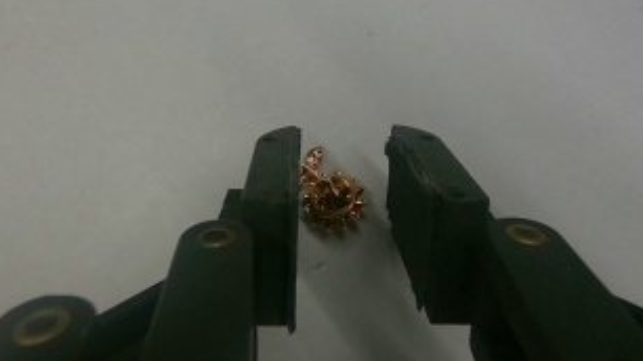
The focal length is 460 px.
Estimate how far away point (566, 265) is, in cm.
6.1
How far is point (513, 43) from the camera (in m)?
0.13
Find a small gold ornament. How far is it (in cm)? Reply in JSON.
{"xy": [333, 204], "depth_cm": 11.0}
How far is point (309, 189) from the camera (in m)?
0.11
